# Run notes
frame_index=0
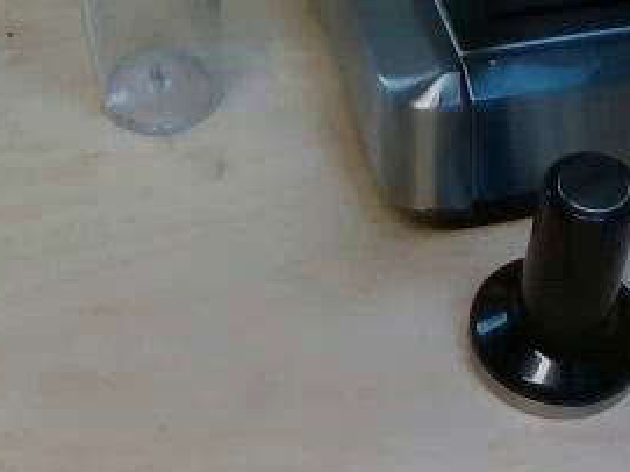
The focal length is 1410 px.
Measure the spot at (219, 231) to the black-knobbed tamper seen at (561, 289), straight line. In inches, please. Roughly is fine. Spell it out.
Four inches
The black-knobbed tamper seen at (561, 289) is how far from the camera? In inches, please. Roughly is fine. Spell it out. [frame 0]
Fourteen inches
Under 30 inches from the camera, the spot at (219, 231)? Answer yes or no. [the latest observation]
Yes
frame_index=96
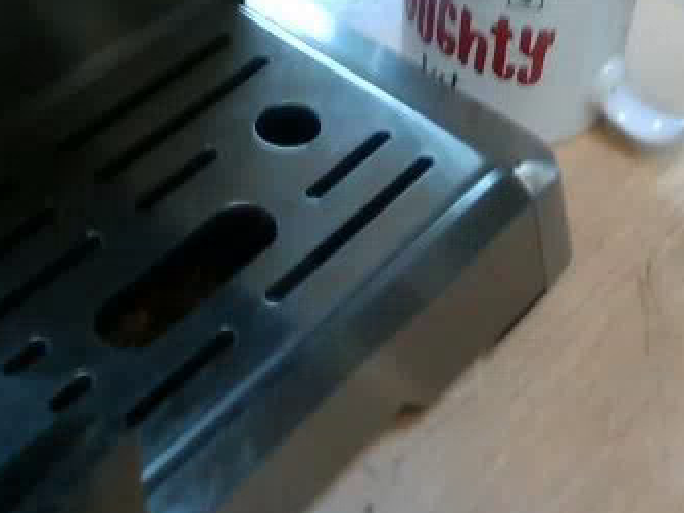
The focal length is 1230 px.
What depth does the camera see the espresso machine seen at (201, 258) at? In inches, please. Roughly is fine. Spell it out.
Thirteen inches
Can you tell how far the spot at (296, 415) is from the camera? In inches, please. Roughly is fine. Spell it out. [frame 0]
Fifteen inches
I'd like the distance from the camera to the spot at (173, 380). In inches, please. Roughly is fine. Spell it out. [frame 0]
Fifteen inches
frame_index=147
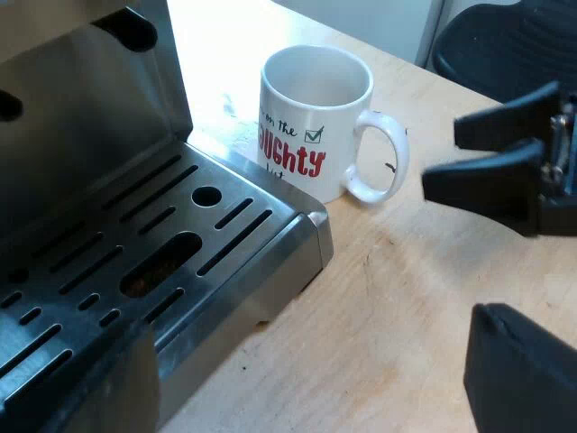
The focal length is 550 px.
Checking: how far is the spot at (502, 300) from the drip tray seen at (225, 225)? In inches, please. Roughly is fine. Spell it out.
Eight inches
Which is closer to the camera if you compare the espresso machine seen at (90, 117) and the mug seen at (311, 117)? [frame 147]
The espresso machine
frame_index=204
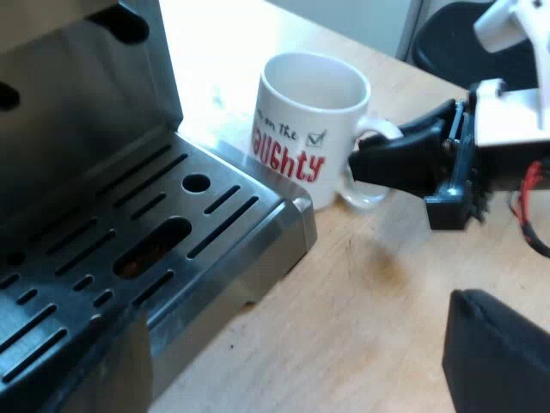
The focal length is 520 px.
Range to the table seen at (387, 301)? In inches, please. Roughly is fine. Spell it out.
Fourteen inches
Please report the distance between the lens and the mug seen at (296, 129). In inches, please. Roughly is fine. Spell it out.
Fourteen inches
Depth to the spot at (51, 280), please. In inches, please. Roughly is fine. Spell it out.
Eleven inches
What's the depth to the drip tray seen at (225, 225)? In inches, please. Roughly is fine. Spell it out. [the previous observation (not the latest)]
Thirteen inches
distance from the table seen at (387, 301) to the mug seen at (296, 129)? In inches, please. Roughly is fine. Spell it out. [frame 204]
Five inches
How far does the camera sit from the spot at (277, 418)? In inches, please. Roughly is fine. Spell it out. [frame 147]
Twelve inches
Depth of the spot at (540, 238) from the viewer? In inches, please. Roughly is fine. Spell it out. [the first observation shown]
Fourteen inches
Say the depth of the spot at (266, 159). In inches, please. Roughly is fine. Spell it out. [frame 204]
Sixteen inches
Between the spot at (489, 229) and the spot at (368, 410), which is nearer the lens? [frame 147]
The spot at (368, 410)
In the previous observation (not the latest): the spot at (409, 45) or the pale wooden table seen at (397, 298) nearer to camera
The pale wooden table seen at (397, 298)
